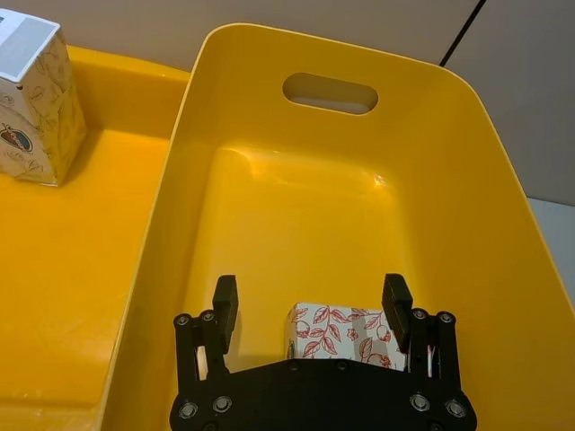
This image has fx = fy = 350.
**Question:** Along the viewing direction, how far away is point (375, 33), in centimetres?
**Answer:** 25.3 cm

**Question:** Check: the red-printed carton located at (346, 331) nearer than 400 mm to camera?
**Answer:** yes

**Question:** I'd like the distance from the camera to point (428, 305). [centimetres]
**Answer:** 27.7 cm

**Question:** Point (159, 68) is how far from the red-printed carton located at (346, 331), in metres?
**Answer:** 0.238 m

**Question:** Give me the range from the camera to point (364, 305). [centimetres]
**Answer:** 28.0 cm

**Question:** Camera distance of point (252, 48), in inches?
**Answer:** 10.1 in

